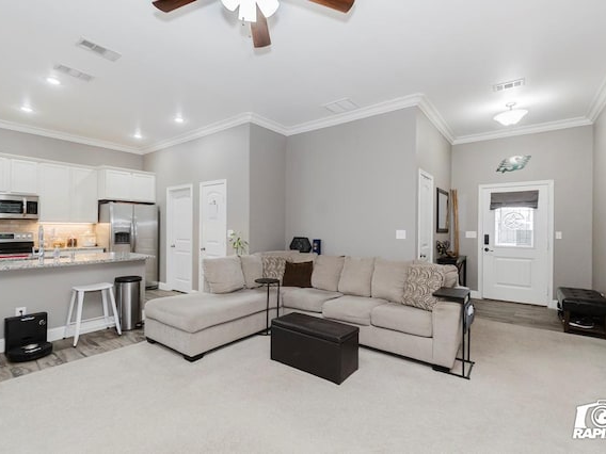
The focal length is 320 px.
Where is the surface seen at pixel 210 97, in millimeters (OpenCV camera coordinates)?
(-1298, -1814, 4398)

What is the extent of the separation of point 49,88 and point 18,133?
231 cm

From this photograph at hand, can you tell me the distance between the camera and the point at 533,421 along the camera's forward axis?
2.31 meters

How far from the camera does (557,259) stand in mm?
5547

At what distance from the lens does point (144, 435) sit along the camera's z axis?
6.65ft

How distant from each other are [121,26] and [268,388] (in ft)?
11.4

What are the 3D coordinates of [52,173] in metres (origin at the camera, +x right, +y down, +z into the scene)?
(-4.62, -1.00, 5.70)

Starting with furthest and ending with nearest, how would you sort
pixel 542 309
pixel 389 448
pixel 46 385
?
1. pixel 542 309
2. pixel 46 385
3. pixel 389 448

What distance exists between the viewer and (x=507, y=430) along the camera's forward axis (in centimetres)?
220

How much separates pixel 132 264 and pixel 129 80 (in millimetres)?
2434

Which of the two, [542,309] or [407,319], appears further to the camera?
[542,309]

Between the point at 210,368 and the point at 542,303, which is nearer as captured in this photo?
the point at 210,368

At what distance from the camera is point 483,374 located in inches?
119

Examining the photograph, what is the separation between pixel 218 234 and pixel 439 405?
4.18 m

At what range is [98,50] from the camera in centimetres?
322

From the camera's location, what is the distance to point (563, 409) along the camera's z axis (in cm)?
247

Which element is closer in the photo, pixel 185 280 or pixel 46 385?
pixel 46 385

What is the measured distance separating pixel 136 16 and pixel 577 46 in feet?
13.8

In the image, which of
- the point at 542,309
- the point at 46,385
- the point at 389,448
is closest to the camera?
the point at 389,448

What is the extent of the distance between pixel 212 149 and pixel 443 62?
385cm

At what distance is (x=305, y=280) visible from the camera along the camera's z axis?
4.51m

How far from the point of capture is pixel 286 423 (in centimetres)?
220

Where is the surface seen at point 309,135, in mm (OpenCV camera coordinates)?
(110, -1590, 5538)
